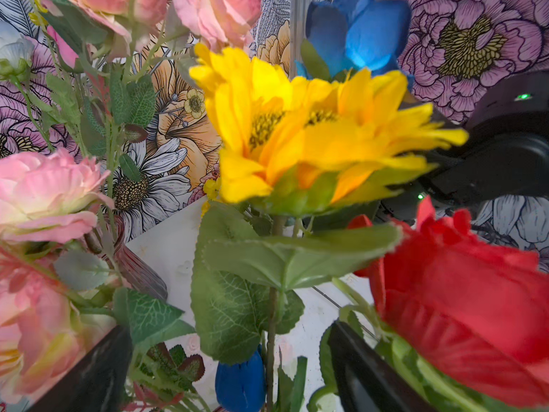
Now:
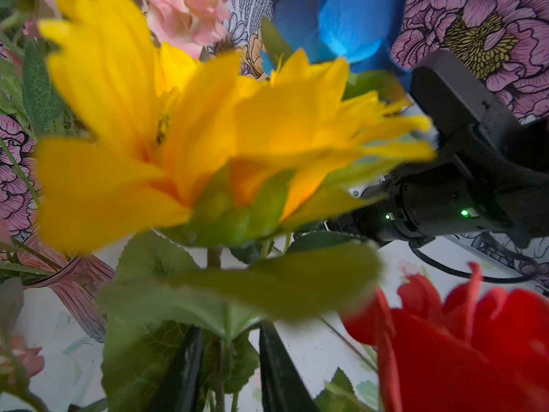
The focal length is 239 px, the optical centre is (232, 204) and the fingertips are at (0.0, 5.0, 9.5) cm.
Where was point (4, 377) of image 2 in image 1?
[113, 289]
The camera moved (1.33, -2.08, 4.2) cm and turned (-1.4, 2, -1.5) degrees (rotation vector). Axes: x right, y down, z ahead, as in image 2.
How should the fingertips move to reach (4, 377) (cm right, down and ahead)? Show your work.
Same point in image 1: (113, 289)
Lens distortion: small
Corrected for the turn = (113, 289) rotated by (1.4, -2, 1.5) degrees = (101, 281)
Shift in x = 101 - 4 = 97 px
Pixels from centre = 101 - 232 = -131 px
Depth = (focal length * move right - pixels from centre * move ahead) / shift = (239 * 1.33 - (-131) * 4.2) / 97 = (317.87 - (-550.2)) / 97 = 868.07 / 97 = 8.9 cm
Right of the camera: about -8.6 cm
Down from the camera: about 6.1 cm
Offset = (right, down, depth) - fingertips = (-8.6, 6.1, 8.9) - (0.0, 5.0, 9.5) = (-8.6, 1.1, -0.6) cm
Would the fingertips close on that exact spot? no
